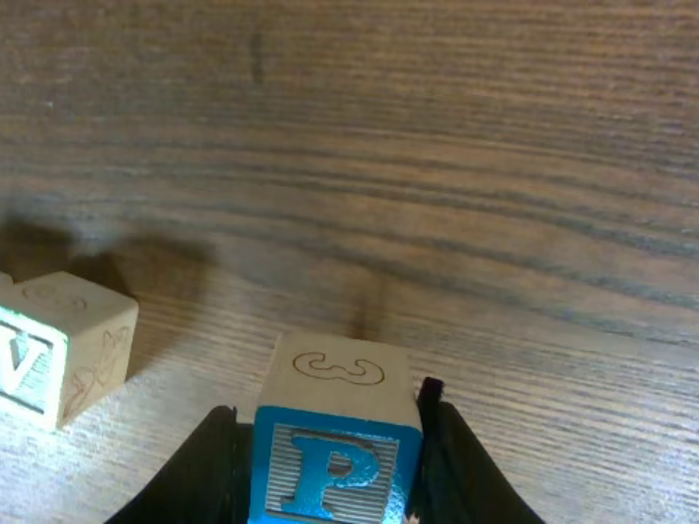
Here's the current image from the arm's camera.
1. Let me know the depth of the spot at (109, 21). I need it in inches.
4.9 inches.
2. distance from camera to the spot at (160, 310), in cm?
13.8 centimetres.
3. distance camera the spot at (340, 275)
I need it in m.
0.128 metres.
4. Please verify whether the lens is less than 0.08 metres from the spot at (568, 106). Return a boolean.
False
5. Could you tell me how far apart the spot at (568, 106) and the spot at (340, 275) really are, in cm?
6.7 centimetres.
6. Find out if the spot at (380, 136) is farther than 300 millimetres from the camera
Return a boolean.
False
